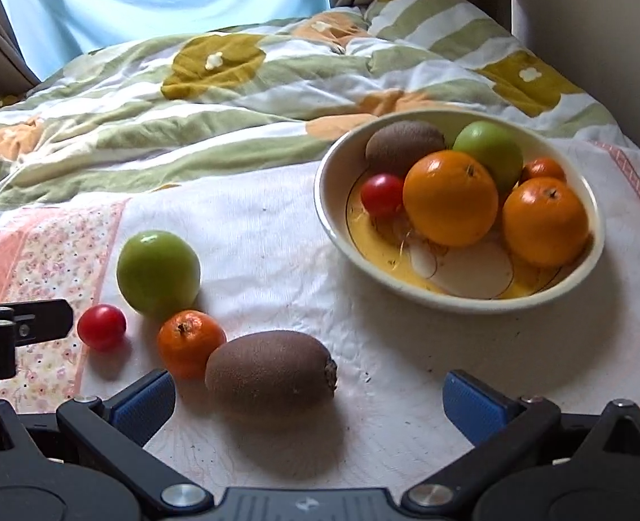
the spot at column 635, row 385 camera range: 190 mm
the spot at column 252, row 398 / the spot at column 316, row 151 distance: 506 mm
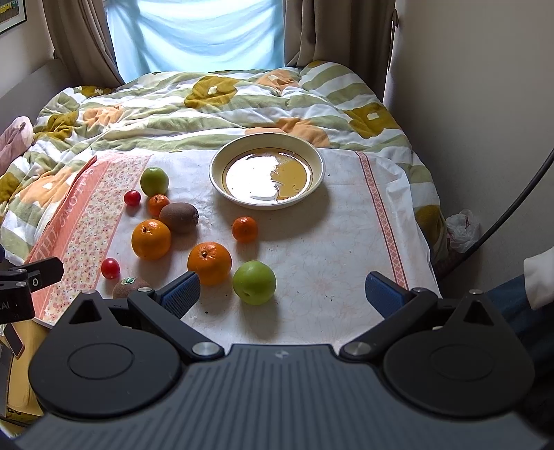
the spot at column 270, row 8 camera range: 1176 mm
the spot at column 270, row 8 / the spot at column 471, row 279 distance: 1692 mm
